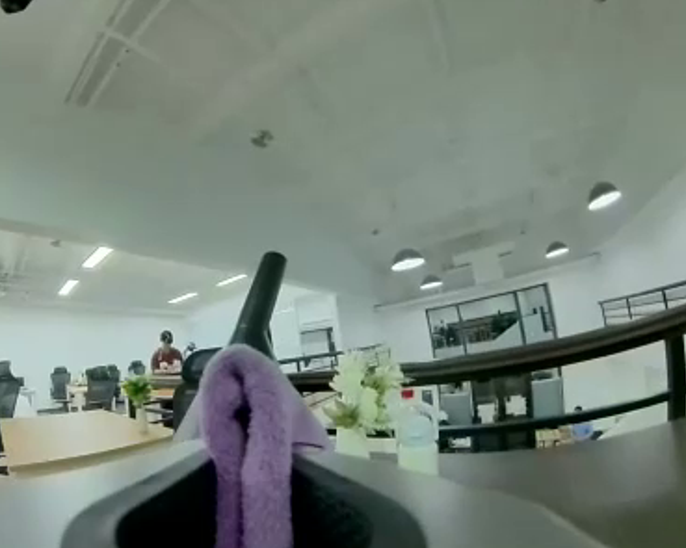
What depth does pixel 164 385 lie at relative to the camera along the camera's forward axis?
1.281 meters

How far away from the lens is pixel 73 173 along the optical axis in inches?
57.42

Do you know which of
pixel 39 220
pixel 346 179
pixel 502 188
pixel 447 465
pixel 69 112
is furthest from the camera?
pixel 502 188

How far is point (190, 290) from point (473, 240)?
6151mm

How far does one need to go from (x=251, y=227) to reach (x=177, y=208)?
3.394ft

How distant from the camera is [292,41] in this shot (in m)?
2.027

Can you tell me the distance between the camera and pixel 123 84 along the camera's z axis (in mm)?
1710

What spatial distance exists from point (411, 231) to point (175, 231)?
4184 mm

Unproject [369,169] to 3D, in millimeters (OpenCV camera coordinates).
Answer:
(379, -1365, 3741)

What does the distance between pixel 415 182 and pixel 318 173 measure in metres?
1.465

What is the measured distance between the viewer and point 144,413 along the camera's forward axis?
104.2 cm

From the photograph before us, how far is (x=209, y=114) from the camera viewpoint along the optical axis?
2.384m

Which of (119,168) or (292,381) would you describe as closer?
(292,381)

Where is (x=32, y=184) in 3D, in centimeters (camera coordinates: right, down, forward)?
(-211.9, -73.2, 115.9)

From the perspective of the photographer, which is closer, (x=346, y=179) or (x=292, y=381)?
(x=292, y=381)

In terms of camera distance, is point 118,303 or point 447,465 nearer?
point 447,465

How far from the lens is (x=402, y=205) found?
4590 mm

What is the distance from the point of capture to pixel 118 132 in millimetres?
1829

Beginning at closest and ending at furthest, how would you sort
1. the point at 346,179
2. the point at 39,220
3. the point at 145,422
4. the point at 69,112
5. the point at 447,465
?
the point at 447,465 → the point at 145,422 → the point at 39,220 → the point at 69,112 → the point at 346,179

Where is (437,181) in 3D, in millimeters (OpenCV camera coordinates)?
(1426, -1351, 4208)

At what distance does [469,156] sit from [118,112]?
422.5cm

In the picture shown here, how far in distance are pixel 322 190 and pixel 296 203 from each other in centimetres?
44.1

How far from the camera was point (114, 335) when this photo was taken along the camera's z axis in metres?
4.687
